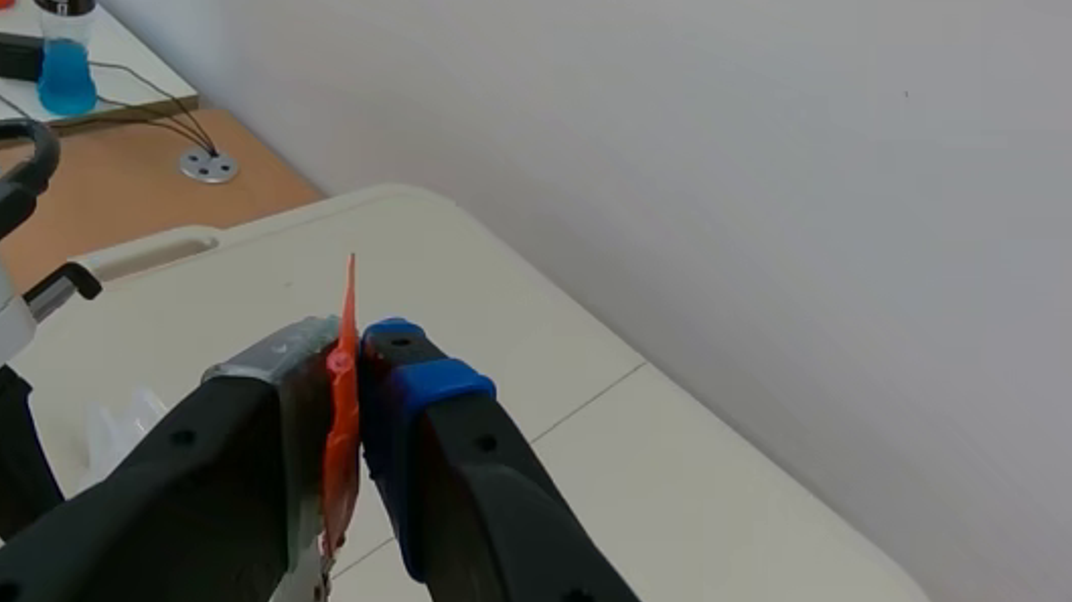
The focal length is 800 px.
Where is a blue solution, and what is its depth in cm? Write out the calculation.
Position in the image: (65, 88)
Opposite edges: (67, 41), (67, 114)
Span in pixels = 114 − 41 = 73 px
Physical span ≈ 9.0 cm
Depth = focal length × physical span ÷ span in pixels = 800 × 9.0 ÷ 73 = 98.6 cm
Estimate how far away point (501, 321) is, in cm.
62.0
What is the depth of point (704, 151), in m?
0.67
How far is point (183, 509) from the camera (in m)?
0.08
